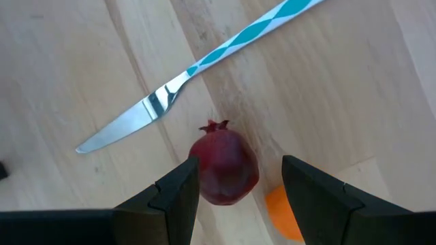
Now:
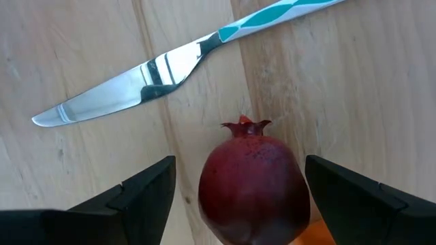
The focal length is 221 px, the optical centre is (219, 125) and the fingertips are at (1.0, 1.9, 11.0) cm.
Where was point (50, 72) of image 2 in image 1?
[84, 115]
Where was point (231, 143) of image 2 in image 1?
[204, 137]
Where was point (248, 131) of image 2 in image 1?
[215, 129]
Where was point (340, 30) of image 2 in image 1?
[264, 55]
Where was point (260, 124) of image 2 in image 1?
[223, 123]
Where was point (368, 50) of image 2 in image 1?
[285, 63]
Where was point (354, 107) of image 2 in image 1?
[285, 101]
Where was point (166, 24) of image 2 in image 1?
[153, 71]
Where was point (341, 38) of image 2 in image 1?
[266, 59]
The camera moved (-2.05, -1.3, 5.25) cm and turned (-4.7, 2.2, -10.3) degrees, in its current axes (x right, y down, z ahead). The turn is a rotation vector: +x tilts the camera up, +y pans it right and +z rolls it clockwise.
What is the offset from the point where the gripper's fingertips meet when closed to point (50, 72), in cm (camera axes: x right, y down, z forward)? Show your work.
Same point in image 1: (84, 115)
Lens distortion: small
With the camera's turn undone = (84, 115) rotated by (4.7, -2.2, 10.3) degrees = (76, 71)
Shift in x = 76 - 50 = 26 px
Pixels from centre = 76 - 219 = -143 px
Depth = (focal length * move right - pixels from centre * move ahead) / shift = (221 * (-2.05) - (-143) * 5.25) / 26 = (-453.05 - (-750.75)) / 26 = 297.7 / 26 = 11.4 cm
Right of the camera = (x - centre x) * depth / focal length = (50 - 219) * 11.4 / 221 = -8.7 cm
Down from the camera = (y - centre y) * depth / focal length = (72 - 125) * 11.4 / 221 = -2.7 cm
From the fingertips = (right, down, depth) - fingertips = (-8.7, -2.7, 11.4) - (1.0, 1.9, 11.0) = (-9.7, -4.6, 0.4) cm
Between the fingers? no
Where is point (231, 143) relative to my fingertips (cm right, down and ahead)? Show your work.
Same point in image 1: (204, 137)
Lens distortion: small
With the camera's turn undone = (204, 137) rotated by (4.7, -2.2, 10.3) degrees = (195, 115)
Shift in x = 195 - 231 = -36 px
Pixels from centre = 195 - 219 = -24 px
Depth = (focal length * move right - pixels from centre * move ahead) / shift = (221 * (-2.05) - (-24) * 5.25) / (-36) = (-453.05 - (-126)) / (-36) = -327.05 / (-36) = 9.1 cm
Right of the camera = (x - centre x) * depth / focal length = (231 - 219) * 9.1 / 221 = 0.5 cm
Down from the camera = (y - centre y) * depth / focal length = (143 - 125) * 9.1 / 221 = 0.7 cm
From the fingertips = (right, down, depth) - fingertips = (0.5, 0.7, 9.1) - (1.0, 1.9, 11.0) = (-0.5, -1.2, -1.9) cm
Between the fingers? maybe
